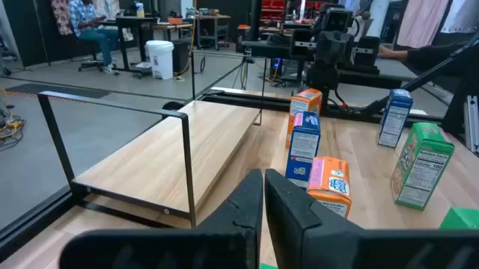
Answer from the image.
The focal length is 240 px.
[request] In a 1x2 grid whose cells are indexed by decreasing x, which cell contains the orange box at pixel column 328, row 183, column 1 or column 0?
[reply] column 0
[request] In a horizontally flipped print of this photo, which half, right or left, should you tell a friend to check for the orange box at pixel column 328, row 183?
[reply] left
